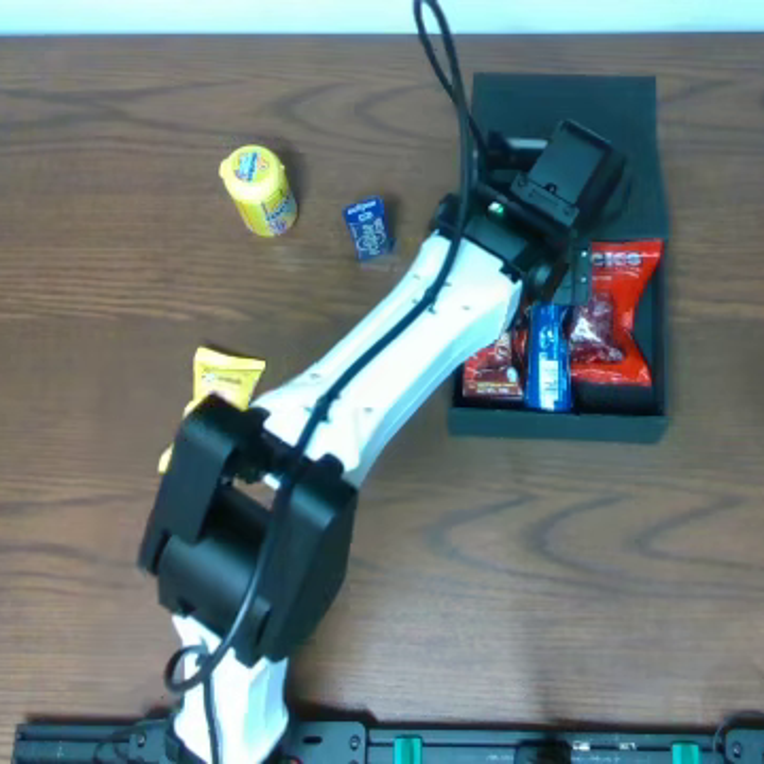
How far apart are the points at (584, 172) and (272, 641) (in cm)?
35.2
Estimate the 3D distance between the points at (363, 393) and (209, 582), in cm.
12.4
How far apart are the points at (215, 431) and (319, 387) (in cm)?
5.8
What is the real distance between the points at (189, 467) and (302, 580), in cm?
7.8
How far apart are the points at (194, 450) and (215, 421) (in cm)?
1.7
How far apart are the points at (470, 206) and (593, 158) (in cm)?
9.8
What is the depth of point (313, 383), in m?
0.501
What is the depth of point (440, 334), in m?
0.535
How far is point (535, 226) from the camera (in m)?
0.596
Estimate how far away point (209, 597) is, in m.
0.496
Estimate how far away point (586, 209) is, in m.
0.662
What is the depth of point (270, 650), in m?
0.489
